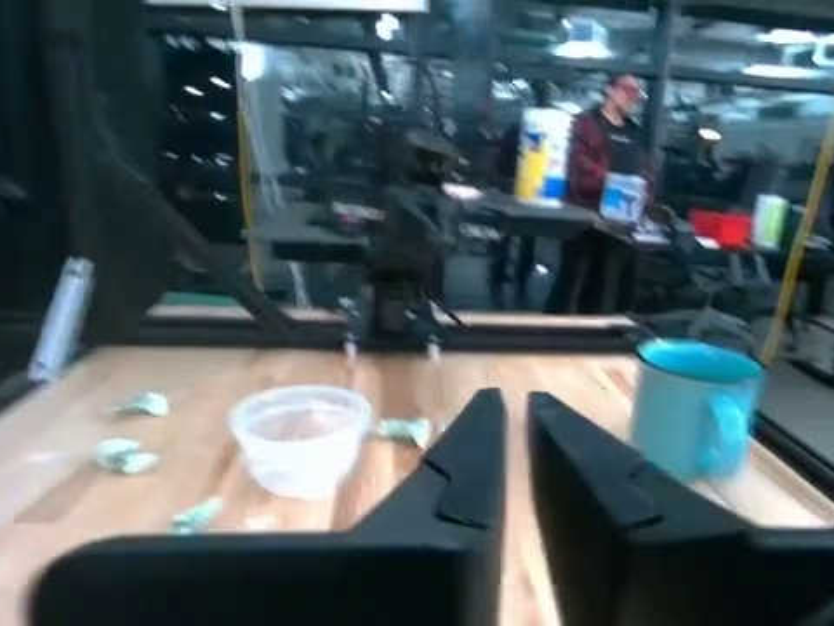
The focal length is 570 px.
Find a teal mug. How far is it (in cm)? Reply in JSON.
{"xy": [699, 381], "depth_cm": 45.5}
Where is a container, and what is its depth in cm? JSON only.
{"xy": [297, 425], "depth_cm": 49.4}
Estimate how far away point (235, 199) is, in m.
3.348
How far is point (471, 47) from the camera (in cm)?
322.1
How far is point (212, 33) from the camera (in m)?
3.111
